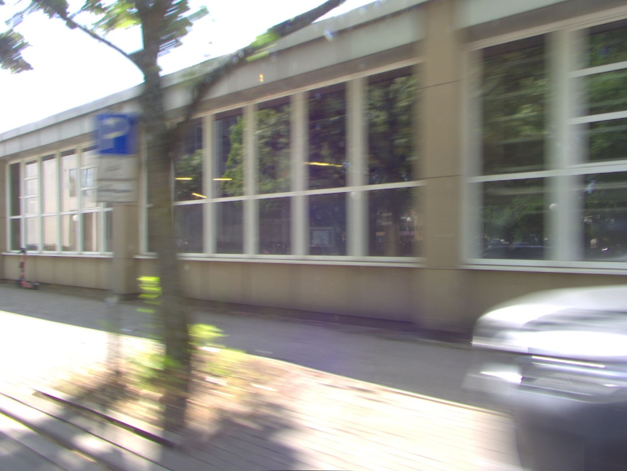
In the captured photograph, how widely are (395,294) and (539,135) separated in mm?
3013

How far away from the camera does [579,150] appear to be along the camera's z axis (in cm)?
505

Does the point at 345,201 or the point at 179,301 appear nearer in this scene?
the point at 179,301

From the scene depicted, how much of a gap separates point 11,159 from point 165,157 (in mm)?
13600

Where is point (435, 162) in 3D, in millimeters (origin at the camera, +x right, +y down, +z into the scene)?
(1709, -981, 5458)

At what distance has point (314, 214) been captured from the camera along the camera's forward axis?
8353mm

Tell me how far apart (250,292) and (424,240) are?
3.68m

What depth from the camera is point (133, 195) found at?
3907mm

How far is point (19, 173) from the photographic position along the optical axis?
13920mm

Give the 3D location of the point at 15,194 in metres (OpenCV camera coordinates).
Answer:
(-10.87, -1.44, 13.83)

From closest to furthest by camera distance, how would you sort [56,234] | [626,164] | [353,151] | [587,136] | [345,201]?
[626,164] → [587,136] → [353,151] → [345,201] → [56,234]

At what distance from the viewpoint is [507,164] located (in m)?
5.72

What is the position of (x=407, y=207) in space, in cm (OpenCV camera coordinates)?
(149, -43, 612)

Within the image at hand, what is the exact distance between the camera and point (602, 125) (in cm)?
513

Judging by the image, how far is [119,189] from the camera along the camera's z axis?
3835 mm

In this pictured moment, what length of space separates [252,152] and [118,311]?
4236 millimetres

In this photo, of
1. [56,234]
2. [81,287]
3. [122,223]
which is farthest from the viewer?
[56,234]

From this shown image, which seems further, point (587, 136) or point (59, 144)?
point (59, 144)

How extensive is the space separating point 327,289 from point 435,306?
76.3 inches

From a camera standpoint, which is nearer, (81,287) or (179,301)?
(179,301)

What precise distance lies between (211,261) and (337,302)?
3.06 m

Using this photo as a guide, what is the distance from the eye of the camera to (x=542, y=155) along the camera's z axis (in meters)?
5.55

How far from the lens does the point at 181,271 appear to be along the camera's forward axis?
3.85 metres
